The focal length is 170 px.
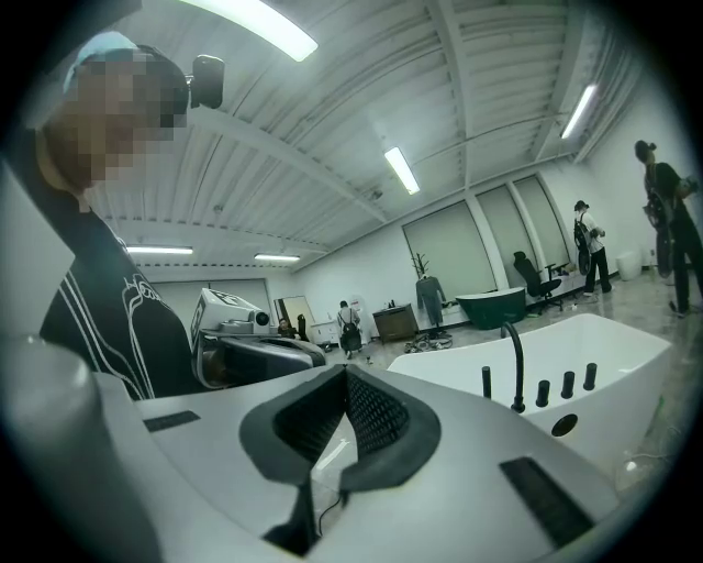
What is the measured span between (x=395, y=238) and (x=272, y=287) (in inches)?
149.51

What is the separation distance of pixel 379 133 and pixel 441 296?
9.466ft

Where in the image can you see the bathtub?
(615, 362)

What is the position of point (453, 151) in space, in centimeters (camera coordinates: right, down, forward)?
(158.1, -199.2, 185.9)

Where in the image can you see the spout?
(520, 365)

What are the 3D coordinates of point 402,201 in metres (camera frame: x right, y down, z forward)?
(1.124, -1.685, 3.136)

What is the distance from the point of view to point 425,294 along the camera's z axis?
304.9 centimetres

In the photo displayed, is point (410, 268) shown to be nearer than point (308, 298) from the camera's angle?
Yes

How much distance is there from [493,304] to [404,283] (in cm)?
180.9

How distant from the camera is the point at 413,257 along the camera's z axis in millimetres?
3440

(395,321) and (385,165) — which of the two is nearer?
(385,165)

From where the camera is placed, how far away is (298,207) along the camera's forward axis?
8.324 ft

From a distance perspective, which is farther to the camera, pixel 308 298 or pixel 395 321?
pixel 308 298

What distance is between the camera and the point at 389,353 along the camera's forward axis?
2816 millimetres

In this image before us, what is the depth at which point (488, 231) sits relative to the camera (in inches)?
101.26

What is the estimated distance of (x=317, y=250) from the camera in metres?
4.218

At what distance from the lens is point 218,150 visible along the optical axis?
112.9cm

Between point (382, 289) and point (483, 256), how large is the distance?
7.459ft

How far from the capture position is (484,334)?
6.946 ft
